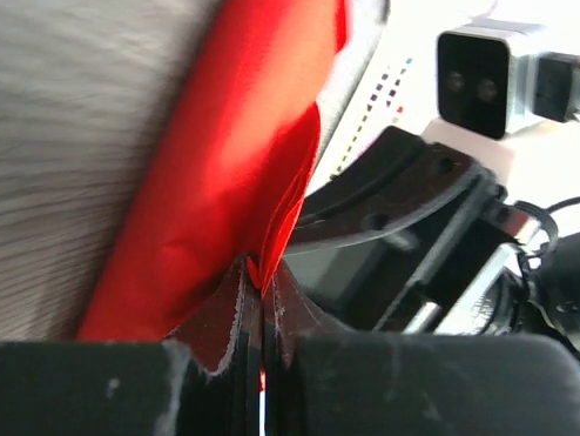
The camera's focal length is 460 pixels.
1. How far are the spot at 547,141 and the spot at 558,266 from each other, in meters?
about 0.058 meters
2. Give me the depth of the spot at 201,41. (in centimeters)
about 12.0 centimeters
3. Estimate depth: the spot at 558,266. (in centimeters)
about 20.9 centimeters
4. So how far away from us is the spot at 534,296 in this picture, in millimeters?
about 216 millimeters
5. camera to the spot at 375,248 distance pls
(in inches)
about 6.9 inches
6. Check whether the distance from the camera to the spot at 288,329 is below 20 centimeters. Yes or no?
yes
